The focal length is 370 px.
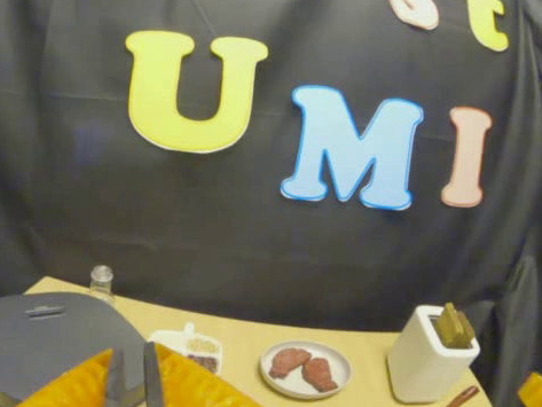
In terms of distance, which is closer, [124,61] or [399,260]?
[124,61]

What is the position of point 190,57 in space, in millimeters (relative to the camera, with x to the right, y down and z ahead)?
(-183, -419, 850)

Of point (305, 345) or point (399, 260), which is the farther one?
point (399, 260)

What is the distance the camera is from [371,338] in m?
0.964

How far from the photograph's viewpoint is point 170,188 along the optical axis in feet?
2.955

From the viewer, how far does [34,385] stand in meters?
0.321

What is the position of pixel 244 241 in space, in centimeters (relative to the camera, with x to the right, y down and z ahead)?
(-6.6, 11.1, 95.4)

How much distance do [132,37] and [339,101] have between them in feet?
1.896

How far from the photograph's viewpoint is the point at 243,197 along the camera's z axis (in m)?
0.932

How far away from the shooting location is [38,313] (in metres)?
0.469

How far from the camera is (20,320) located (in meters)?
0.433

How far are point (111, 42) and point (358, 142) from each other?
2.360 feet

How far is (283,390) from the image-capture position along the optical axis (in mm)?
668

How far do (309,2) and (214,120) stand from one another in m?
0.467

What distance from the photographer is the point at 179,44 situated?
838mm

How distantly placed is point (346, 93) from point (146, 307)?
83.0 centimetres

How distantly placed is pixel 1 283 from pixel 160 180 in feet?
2.052

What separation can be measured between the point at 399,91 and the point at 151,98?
0.679 meters

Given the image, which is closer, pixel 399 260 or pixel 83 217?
pixel 83 217

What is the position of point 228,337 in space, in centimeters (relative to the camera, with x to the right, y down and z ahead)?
(-8.1, 37.8, 86.1)

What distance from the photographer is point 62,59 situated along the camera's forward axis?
794 millimetres
